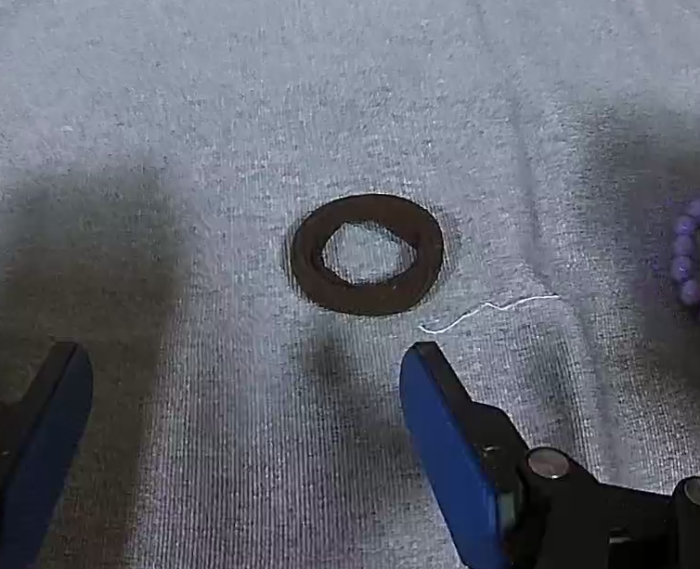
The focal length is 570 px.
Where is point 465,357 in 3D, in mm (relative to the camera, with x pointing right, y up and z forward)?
(35, -22, 168)

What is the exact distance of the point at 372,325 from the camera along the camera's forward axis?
0.573 ft

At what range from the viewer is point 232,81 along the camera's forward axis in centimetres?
22.6

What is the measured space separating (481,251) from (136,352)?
11.6 centimetres

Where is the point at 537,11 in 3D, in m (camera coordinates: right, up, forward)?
(0.102, 0.134, 0.259)

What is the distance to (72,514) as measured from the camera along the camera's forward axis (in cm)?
14.2

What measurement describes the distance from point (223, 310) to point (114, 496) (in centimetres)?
6.7

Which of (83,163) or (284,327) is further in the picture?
(83,163)

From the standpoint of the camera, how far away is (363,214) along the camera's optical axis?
0.191 meters

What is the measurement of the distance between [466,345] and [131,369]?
102 millimetres

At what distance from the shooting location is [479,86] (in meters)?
0.225

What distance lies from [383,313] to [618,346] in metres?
0.079

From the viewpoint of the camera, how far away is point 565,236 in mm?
189

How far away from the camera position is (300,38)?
241 millimetres

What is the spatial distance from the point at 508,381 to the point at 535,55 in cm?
15.7

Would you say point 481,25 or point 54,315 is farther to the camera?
point 481,25

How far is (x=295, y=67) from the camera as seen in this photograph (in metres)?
0.230

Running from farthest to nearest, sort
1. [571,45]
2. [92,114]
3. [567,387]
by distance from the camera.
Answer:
[571,45]
[92,114]
[567,387]

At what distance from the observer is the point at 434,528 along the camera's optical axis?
0.478 ft

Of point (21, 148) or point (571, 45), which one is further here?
point (571, 45)

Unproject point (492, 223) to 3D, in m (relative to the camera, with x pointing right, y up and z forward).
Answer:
(0.049, 0.020, 0.191)

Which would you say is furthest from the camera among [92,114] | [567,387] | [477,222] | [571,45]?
[571,45]

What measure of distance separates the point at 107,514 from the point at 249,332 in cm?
7.1
